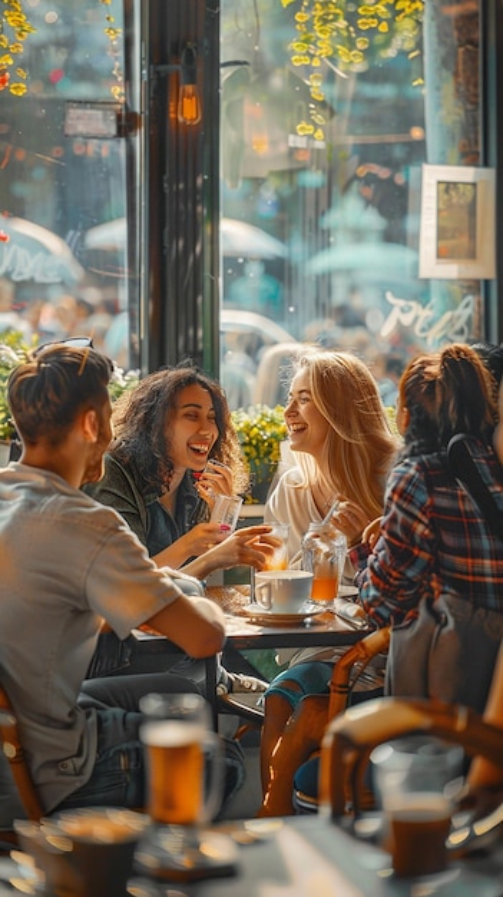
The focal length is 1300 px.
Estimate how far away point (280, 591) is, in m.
3.18
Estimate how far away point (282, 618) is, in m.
3.13
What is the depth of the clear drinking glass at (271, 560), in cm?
338.1
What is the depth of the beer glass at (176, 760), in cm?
147.8
